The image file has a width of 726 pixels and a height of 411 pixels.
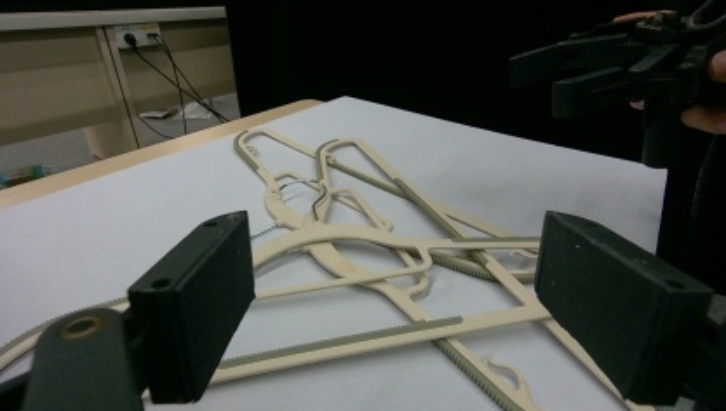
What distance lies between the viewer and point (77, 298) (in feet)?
0.857

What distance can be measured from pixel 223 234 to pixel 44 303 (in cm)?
26.1

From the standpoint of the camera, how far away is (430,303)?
10.55 inches

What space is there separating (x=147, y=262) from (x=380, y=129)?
363 mm

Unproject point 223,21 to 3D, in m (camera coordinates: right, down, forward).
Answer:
(-0.660, -0.872, 1.788)

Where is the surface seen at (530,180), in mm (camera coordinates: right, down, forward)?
(193, -29, 435)

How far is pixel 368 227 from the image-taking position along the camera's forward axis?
0.347 meters

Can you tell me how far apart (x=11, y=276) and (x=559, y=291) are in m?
0.361

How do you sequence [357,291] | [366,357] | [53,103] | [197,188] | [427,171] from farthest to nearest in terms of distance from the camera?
1. [53,103]
2. [427,171]
3. [197,188]
4. [357,291]
5. [366,357]

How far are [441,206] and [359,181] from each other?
0.097 meters

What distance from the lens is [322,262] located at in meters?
0.295

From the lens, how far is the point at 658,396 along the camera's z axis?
6.8cm

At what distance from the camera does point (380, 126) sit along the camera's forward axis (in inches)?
22.60

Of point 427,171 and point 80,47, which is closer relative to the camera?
point 427,171

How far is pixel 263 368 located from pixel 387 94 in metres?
1.103

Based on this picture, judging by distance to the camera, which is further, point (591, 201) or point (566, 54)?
point (591, 201)

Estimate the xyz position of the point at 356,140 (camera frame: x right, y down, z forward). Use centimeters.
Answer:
(-0.9, -8.7, 50.8)

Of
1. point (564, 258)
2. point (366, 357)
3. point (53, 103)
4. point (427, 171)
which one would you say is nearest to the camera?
point (564, 258)

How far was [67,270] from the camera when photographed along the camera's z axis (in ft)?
0.933

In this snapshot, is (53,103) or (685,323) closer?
(685,323)

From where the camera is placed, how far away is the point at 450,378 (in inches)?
8.59

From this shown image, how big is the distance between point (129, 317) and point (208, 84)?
1985 millimetres

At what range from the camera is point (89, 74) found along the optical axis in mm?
1421
